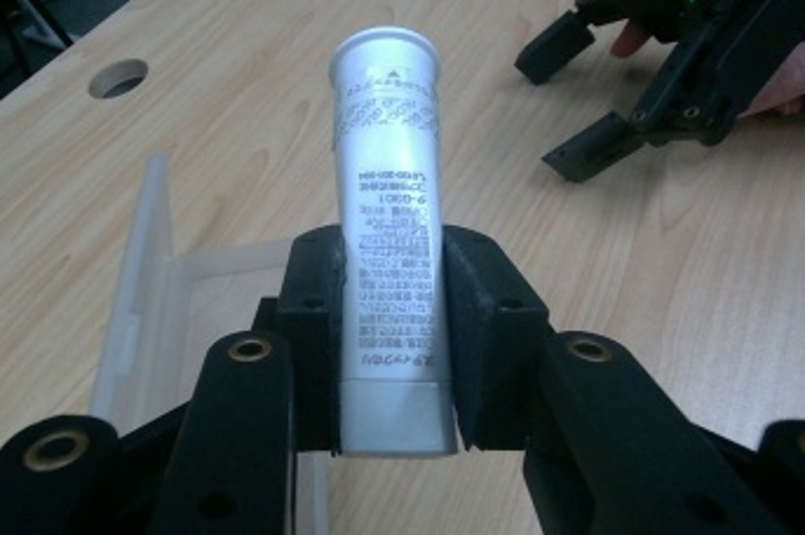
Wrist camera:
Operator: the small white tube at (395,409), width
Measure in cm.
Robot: 1.8 centimetres.
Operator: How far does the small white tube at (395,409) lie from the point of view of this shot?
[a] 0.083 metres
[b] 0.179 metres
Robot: a
